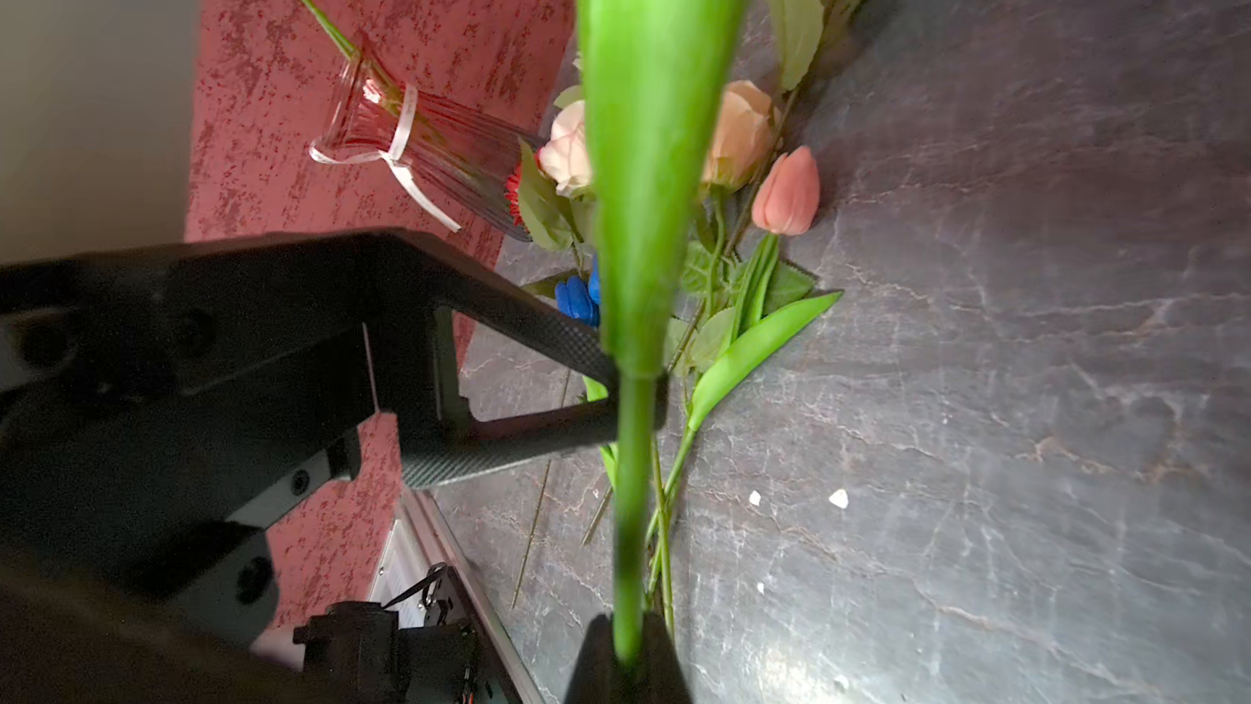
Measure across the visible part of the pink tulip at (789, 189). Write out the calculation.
Real span ≈ 3.2 cm
Edges: (764, 180), (819, 200)
Span in the image = √((819 - 764)² + (200 - 180)²) = 59 px
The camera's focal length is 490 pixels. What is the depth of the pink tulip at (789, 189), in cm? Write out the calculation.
Depth = focal length × real span / span in the image = 490 × 3.2 / 59 = 26.6 cm
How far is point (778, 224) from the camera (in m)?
0.28
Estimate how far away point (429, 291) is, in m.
0.12
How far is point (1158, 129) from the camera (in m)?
0.18
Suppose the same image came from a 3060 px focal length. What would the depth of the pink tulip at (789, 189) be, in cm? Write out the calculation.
Depth = focal length × real span / span in the image = 3060 × 3.2 / 59 = 166.0 cm
